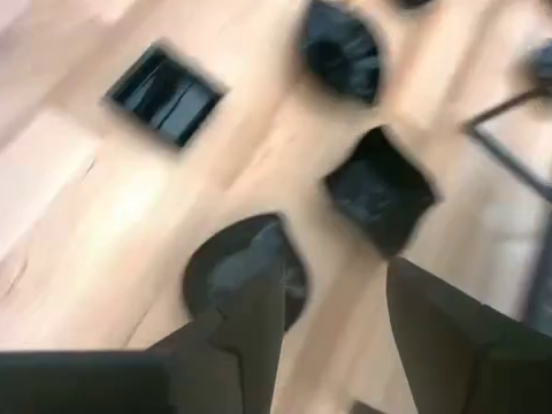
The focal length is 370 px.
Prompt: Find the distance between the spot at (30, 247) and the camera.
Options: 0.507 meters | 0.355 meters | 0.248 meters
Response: 0.248 meters

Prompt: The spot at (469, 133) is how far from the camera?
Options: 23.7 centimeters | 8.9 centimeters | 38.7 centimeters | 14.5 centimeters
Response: 38.7 centimeters

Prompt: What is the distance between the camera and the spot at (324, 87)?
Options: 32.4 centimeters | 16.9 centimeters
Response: 32.4 centimeters

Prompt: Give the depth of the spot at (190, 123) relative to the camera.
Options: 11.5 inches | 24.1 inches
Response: 11.5 inches

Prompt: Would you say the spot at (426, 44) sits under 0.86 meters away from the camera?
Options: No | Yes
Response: Yes

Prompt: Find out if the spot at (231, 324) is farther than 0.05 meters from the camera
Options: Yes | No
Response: Yes

